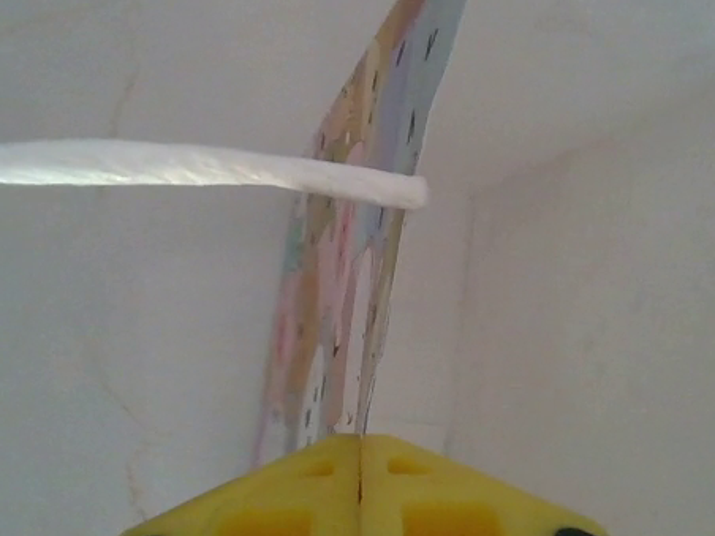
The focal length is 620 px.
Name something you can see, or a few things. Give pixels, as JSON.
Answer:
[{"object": "paper bag", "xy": [353, 255]}]

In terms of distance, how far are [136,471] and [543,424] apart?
0.787ft

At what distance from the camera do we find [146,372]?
1.230 ft

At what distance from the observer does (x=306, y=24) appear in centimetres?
41.8

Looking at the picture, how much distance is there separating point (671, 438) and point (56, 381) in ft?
1.205

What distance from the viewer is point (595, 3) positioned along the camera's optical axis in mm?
426

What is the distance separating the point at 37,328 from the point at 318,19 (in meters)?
0.270

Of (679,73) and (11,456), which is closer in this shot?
(11,456)

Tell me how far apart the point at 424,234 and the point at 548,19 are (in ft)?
0.587

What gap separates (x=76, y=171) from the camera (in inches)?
15.32

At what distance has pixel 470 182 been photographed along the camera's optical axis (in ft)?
1.309

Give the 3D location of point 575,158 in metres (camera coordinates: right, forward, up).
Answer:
(0.142, 0.404, 0.072)

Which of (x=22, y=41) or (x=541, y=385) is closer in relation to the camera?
(x=541, y=385)

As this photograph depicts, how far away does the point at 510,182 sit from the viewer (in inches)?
15.74

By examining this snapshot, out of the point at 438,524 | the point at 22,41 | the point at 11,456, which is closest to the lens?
the point at 438,524

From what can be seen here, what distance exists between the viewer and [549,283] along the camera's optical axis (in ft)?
1.273

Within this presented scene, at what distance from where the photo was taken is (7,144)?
1.303 ft

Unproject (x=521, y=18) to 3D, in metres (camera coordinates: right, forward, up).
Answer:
(0.114, 0.423, 0.173)
